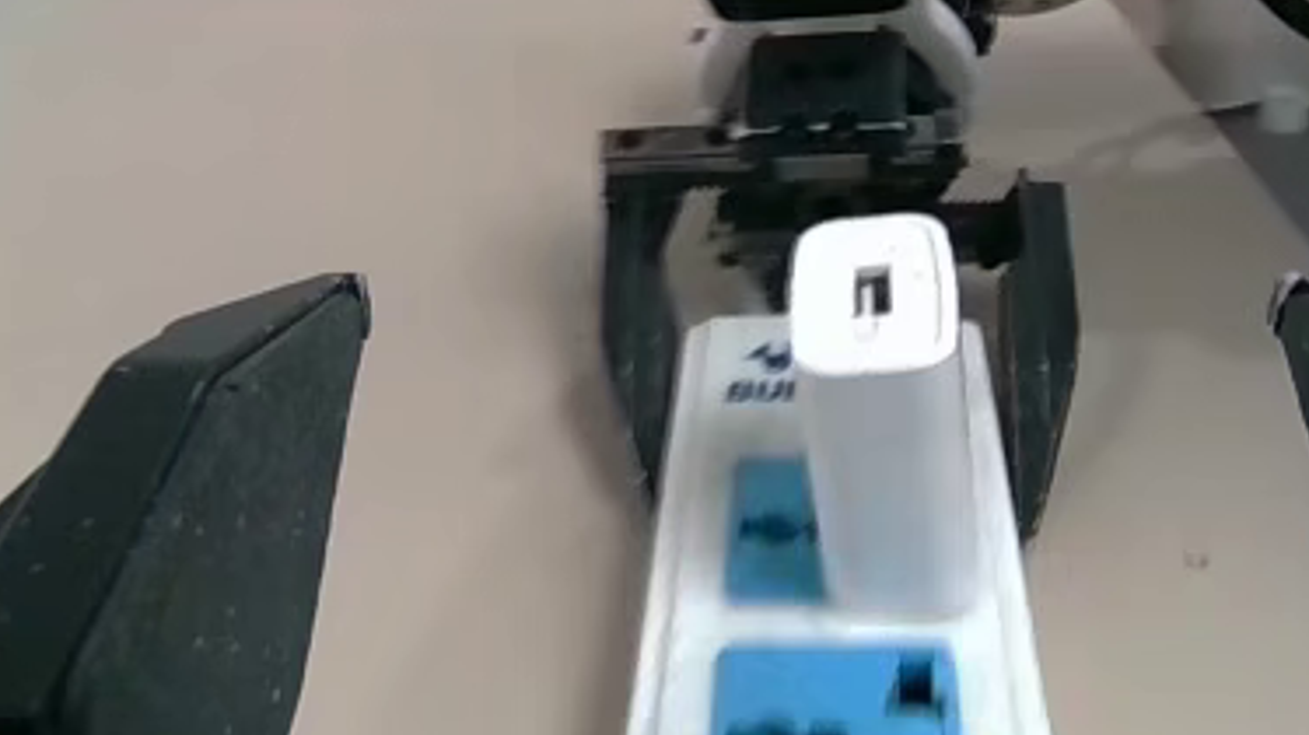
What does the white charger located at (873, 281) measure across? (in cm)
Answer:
2.2
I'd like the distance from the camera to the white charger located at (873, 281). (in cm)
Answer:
19.7
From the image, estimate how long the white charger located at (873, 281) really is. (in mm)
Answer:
60
